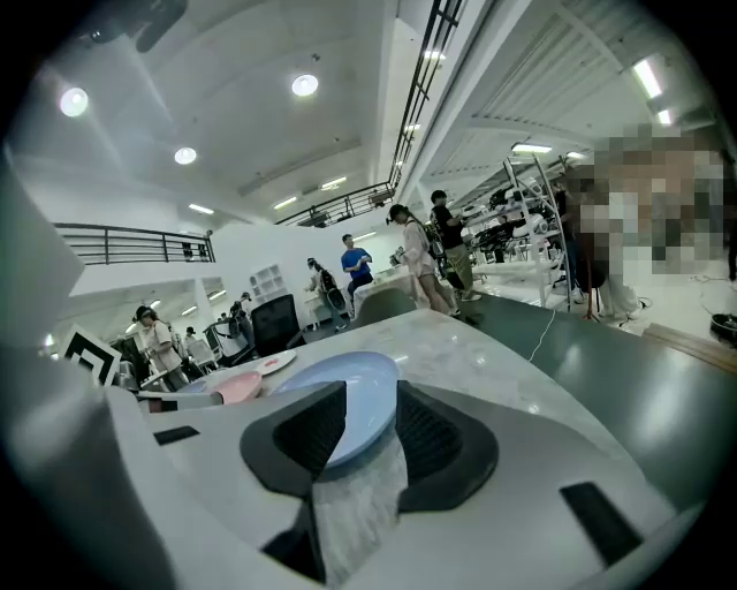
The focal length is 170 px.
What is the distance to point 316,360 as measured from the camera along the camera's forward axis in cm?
46.2

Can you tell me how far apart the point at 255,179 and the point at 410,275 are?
724.6 centimetres

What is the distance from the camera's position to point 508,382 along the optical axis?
177mm

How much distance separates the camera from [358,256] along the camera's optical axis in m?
3.02

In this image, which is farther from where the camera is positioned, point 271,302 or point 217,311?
point 217,311

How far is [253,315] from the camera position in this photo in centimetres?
146.0

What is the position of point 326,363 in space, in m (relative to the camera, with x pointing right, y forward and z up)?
(-0.089, 0.345, -0.136)

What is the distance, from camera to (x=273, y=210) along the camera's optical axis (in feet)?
25.38

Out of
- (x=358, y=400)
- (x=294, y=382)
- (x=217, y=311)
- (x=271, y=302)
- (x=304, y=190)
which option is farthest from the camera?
(x=304, y=190)

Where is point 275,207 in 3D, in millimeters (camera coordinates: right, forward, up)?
(-4712, 7617, 4537)

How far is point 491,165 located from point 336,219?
5.03m

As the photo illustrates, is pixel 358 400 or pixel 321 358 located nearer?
pixel 358 400

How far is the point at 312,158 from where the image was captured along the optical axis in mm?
5514

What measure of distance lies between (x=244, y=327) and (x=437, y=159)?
4908mm

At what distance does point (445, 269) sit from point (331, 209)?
5.38 meters

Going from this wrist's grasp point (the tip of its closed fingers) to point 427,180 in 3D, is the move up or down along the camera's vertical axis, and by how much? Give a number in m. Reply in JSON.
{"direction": "up", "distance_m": 2.600}

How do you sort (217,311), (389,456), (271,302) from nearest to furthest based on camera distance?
1. (389,456)
2. (271,302)
3. (217,311)

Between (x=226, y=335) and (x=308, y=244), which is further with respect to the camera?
(x=308, y=244)

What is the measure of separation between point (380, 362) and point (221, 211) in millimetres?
7534

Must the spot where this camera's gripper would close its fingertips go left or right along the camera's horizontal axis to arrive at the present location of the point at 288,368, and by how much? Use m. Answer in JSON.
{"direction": "left", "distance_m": 0.229}

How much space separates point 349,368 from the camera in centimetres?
33.2

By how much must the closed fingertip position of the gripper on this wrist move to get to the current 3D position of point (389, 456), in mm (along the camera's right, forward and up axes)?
(28, 37, -112)

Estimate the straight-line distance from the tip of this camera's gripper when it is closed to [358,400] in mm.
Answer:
172

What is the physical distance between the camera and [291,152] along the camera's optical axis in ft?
15.63

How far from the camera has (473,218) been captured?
2.30 metres

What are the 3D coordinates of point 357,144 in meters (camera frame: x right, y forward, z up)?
(-0.471, 5.594, 6.069)

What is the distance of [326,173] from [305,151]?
187.3 centimetres
